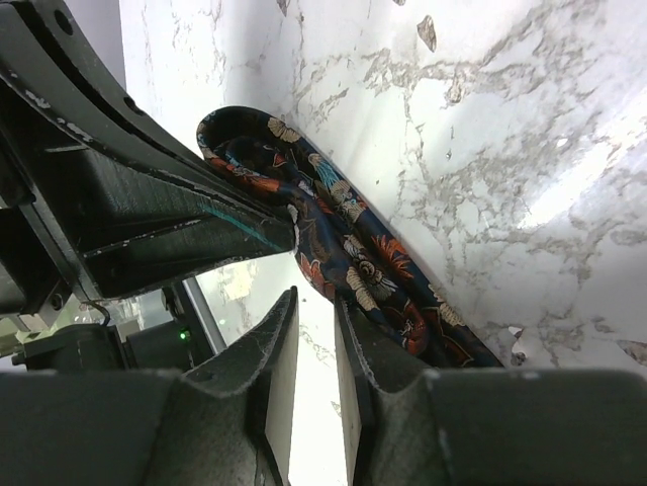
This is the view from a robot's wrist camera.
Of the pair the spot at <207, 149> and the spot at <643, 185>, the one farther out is the spot at <207, 149>.
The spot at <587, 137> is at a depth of 8.1 cm.
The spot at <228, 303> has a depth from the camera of 31.5 cm.
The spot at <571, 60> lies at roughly 8.0 cm from the camera.
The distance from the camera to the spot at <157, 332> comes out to 40.3 cm.
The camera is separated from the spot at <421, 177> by 12.1 cm.
